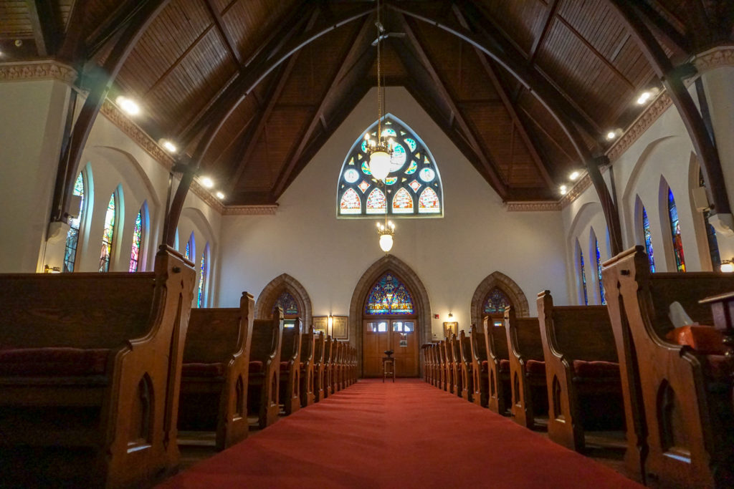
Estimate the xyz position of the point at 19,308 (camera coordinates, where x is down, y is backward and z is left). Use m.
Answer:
(0.35, -2.56, 1.89)

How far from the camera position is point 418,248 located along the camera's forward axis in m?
13.5

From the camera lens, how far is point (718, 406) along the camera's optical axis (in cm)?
188

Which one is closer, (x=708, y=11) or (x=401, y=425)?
(x=401, y=425)

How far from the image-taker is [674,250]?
28.5 feet

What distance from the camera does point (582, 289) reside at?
12.5 metres

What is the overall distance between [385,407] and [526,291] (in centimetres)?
881

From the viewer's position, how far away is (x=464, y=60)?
12.2 metres

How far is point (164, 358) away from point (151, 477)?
54 cm

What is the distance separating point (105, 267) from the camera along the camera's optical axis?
9.05 metres

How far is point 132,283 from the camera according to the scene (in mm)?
2531

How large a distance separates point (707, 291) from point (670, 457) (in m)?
1.06

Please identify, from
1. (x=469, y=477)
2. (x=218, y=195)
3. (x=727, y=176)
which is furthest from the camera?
(x=218, y=195)

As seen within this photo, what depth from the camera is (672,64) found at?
750 cm

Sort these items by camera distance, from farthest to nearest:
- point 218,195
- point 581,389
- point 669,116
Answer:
point 218,195 > point 669,116 > point 581,389

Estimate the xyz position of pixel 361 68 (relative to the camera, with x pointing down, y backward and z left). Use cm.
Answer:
(-509, -1361, 16)

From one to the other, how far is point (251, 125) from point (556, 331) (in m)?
10.5

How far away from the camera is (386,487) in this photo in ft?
6.73

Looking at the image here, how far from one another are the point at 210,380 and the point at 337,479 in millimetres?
1465

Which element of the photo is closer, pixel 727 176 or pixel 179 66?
pixel 727 176

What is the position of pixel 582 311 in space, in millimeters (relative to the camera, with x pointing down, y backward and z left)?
(543, -3844, -1755)

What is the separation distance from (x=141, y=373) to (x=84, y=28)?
23.2ft

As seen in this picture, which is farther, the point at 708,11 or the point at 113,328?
the point at 708,11
